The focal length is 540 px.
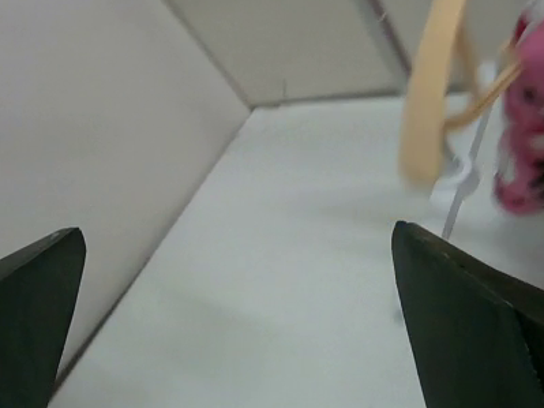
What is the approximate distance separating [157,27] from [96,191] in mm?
301

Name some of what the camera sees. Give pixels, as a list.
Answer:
- hanger (456,21)

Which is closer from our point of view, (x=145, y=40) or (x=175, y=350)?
(x=175, y=350)

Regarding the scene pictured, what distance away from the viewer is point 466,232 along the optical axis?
0.605 meters

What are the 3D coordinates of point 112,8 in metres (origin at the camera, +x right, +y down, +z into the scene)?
(-0.262, -0.320, 0.857)

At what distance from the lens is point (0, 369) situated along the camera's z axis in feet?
0.336

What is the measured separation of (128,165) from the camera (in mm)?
918

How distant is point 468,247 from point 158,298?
1.580 feet

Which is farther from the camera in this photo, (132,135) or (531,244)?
(132,135)

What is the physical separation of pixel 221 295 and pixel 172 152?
0.315 meters

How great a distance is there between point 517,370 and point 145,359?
2.497 feet

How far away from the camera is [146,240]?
96.1cm

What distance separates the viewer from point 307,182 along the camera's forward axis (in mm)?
822

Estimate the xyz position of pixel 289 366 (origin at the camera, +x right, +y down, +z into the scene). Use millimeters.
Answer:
(20, 185, 630)

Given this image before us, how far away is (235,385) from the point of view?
2.167ft

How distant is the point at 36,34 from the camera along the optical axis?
2.590 feet

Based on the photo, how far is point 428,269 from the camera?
12.2 centimetres

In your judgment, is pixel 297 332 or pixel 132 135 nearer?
pixel 297 332
